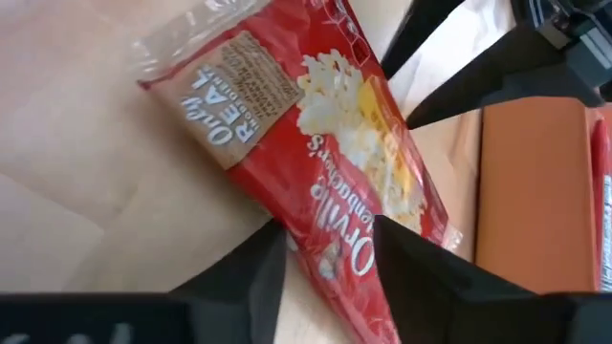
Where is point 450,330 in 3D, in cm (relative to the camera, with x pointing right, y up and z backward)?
(2.9, -3.1, -6.0)

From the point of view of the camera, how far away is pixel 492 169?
265 millimetres

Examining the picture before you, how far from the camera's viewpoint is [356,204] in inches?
4.81

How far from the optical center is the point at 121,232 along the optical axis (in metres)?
0.082

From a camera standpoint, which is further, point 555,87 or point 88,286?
point 555,87

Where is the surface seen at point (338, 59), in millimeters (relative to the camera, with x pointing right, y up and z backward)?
(13, 44, -119)

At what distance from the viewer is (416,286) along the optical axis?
0.073 m

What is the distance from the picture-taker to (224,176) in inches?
4.13

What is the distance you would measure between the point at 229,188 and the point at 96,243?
0.134ft

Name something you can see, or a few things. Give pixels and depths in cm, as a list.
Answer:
- bag [331, 243]: 11.2 cm

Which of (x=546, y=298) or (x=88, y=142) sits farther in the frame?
(x=88, y=142)

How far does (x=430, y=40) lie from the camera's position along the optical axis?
0.232 m

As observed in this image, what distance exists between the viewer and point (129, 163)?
0.278 ft

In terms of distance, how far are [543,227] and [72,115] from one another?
0.278m

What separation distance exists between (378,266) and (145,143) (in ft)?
0.260

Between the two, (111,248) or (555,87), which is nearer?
(111,248)

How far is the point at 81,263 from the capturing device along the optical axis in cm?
7.6

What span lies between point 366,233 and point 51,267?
0.332ft
